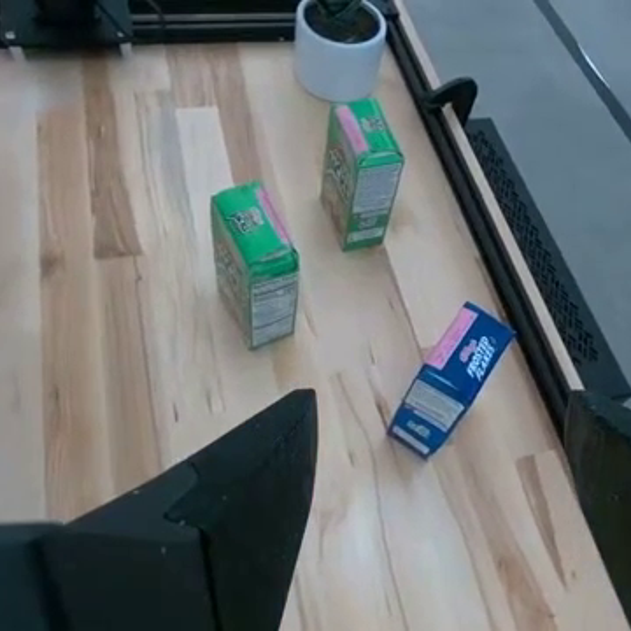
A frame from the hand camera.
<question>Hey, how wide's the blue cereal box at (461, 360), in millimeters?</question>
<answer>38</answer>
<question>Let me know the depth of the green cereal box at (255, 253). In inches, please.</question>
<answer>15.4</answer>
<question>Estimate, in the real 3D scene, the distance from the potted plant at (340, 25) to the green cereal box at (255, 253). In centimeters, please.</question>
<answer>35.9</answer>
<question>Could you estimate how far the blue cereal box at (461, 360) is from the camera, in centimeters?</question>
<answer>37.8</answer>
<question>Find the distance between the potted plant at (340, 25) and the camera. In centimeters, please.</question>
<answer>61.7</answer>
